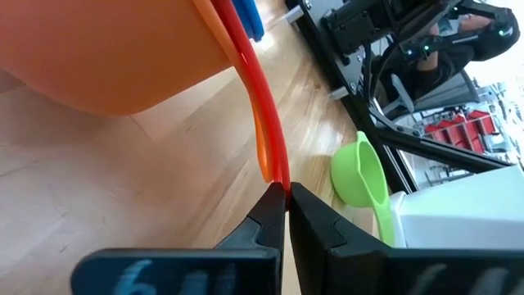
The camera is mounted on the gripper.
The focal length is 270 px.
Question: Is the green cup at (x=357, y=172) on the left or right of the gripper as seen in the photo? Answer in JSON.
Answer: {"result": "right"}

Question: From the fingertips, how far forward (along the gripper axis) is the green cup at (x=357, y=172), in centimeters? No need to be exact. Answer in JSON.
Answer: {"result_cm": 12}

